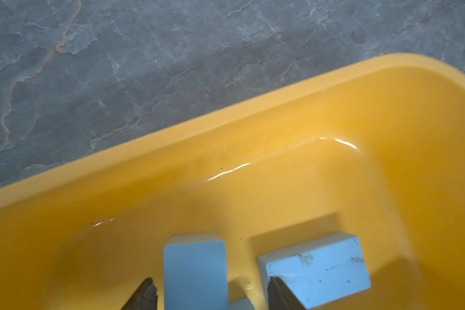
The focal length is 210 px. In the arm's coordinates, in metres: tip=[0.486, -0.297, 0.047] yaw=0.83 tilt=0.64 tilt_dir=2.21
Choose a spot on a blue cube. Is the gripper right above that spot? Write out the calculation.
Blue cube: pixel (194, 276)
Going straight down, the gripper lands at: (210, 279)
Error right in the picture ≈ -0.007 m
Error up in the picture ≈ 0.002 m
Picture right, in the arm's axes = (cos(yaw), sin(yaw)) = (cos(0.83), sin(0.83)) = (0.675, 0.738)
Picture up, in the arm's axes = (-sin(yaw), cos(yaw)) = (-0.738, 0.675)
Move = error right × picture right + error up × picture up = -0.007 × (0.675, 0.738) + 0.002 × (-0.738, 0.675) = (-0.006, -0.004) m
New position = tip + move = (0.486, -0.297) + (-0.006, -0.004) = (0.480, -0.301) m
Distance to move = √((-0.006)² + (-0.004)²) = 0.007 m
Lined up (within 0.02 m)? 0.007 < 0.02, so yes
